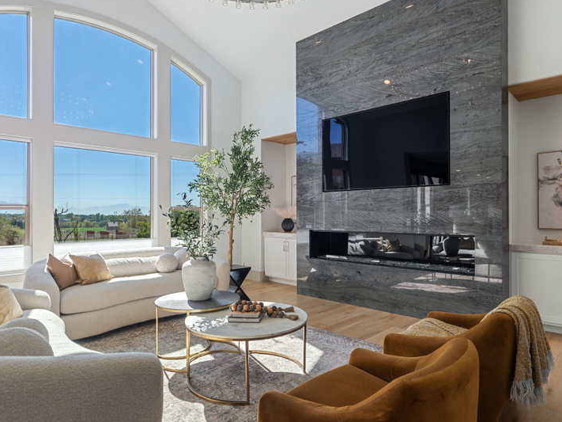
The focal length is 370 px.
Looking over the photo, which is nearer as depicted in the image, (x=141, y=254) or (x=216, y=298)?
(x=216, y=298)

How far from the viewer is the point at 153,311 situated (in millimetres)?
3902

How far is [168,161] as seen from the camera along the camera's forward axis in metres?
5.99

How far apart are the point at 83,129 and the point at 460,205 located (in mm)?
4849

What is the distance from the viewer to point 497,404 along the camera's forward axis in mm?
1859

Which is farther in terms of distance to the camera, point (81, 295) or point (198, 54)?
point (198, 54)

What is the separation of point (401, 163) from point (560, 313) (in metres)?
2.15

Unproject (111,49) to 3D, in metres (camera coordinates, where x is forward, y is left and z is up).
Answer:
(5.52, 2.46, 2.35)

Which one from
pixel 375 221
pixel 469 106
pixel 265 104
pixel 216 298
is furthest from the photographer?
pixel 265 104

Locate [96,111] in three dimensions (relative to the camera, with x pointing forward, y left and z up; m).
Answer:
(5.36, 2.58, 1.40)

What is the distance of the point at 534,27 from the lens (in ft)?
11.6

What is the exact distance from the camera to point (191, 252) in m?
3.12

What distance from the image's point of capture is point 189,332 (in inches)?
96.8

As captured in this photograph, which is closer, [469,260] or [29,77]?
[469,260]

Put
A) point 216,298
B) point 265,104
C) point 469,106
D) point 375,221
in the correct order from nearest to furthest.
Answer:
point 216,298
point 469,106
point 375,221
point 265,104

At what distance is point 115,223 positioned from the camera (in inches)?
217

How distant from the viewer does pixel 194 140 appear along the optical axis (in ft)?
21.0

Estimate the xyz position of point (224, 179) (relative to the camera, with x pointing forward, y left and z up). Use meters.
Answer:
(4.56, 0.68, 0.38)

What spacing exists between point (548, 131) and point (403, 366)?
3.63 meters

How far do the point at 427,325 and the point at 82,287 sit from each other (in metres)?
3.01

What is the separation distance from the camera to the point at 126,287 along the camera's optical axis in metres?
3.69

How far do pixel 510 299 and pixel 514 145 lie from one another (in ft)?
8.23

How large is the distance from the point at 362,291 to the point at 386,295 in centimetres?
34
